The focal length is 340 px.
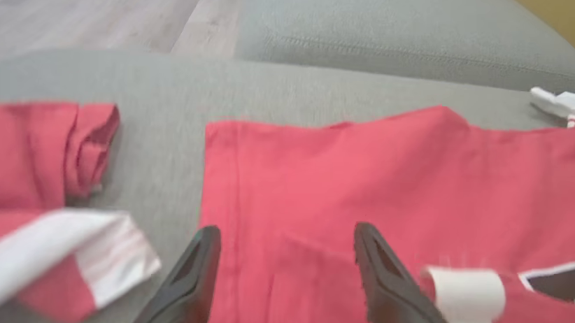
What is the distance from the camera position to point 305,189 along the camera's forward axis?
17.3 cm

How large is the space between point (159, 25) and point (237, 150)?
4.283 ft

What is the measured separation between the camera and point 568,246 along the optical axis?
157 mm

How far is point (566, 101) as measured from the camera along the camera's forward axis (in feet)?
0.91

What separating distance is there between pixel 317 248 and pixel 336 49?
0.38 meters

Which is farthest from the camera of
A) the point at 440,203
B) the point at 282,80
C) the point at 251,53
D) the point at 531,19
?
the point at 531,19

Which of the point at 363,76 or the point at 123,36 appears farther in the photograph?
the point at 123,36

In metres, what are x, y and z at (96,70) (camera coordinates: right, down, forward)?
(-0.153, -0.072, 0.281)

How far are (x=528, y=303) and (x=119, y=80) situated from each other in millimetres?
286

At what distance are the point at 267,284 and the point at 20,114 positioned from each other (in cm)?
14.0

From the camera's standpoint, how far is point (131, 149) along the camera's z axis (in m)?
0.19

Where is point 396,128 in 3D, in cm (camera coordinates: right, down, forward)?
(6.1, -1.8, 19.4)

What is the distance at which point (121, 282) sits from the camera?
0.12 m

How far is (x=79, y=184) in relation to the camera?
0.495 feet

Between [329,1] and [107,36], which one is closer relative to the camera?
[329,1]

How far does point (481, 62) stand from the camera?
49.2 cm

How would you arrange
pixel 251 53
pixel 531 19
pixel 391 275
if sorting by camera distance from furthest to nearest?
pixel 531 19 → pixel 251 53 → pixel 391 275

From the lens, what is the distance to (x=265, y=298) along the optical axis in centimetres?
12.6

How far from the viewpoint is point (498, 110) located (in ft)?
0.92

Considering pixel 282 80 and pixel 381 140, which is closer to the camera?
pixel 381 140

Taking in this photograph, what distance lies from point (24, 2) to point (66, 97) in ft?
4.99

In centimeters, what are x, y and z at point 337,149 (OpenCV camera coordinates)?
(2.8, -0.7, 19.4)

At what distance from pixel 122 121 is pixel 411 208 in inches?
6.99
